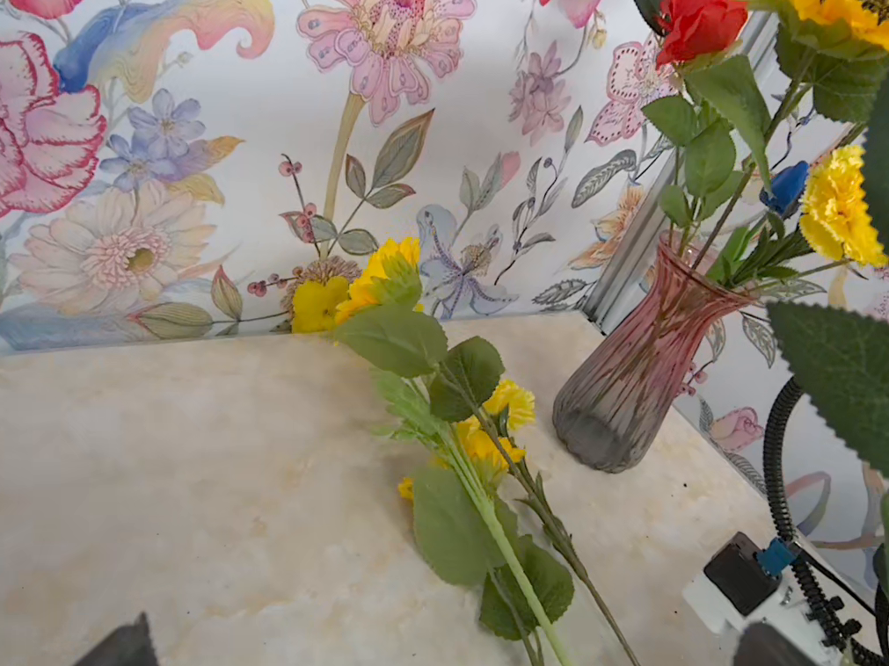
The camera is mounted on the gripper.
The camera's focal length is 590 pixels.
(1) Compared with the spot now at the image centre, does the yellow pompom flower at (838, 231) slip out of the picture earlier or later when the camera turns left?
Solution: earlier
(2) Does the right half of the photo contain less or more of the yellow pompom flower at (838, 231) than the left half?
Solution: more
